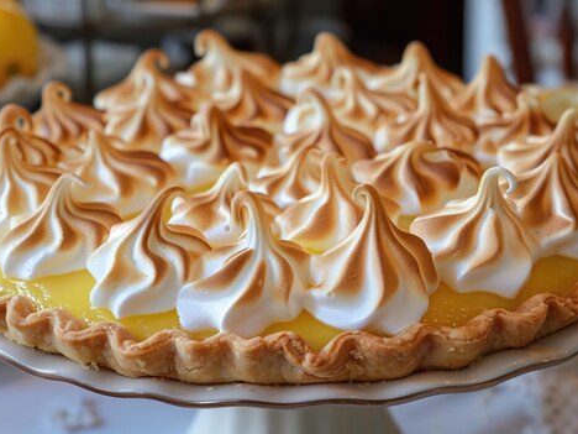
- Estimate the real-world distance between the meringue swirl located at (372, 275) and the point at (439, 174). Tell me briefly.
- 8.7 cm
- What depth would a depth sensor at the camera report for the meringue swirl located at (372, 275)? Tell me briefly.
- Depth: 44.2 cm.
- Estimate the depth separation of the point at (439, 174) relative to the point at (324, 335). Tell me briefly.
- Just about 7.9 cm.
- Judging by depth only, is the point at (269, 306) nearer to the viewer than the point at (53, 119)? Write 1 for yes and 0 for no.
- 1
- Can you measure the point at (53, 119) to the point at (324, 335)? Tell me briefly.
- About 20.6 cm, straight-line.
